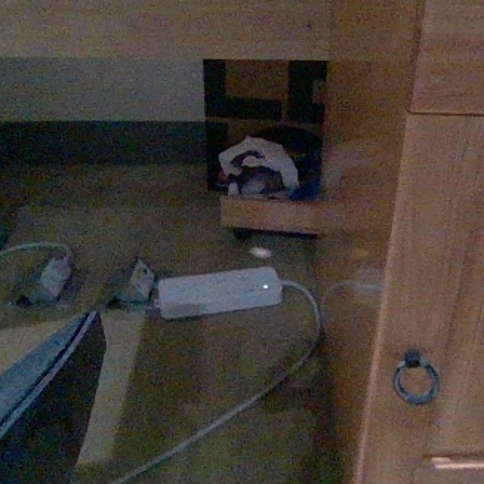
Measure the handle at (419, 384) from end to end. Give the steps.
Actual size ≈ 4.6 cm
Edges: (398, 362), (432, 397)
Size in the image = √((432 - 398)² + (397 - 362)²) = 49 px
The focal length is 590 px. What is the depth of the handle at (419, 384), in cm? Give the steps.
Distance = focal length · actual size / size in the image = 590 · 4.6 / 49 = 55.4 cm
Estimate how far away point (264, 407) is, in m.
0.827
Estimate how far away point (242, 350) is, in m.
0.894
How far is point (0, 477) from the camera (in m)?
0.071
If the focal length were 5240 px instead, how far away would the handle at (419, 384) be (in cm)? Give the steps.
Distance = focal length · actual size / size in the image = 5240 · 4.6 / 49 = 491.9 cm
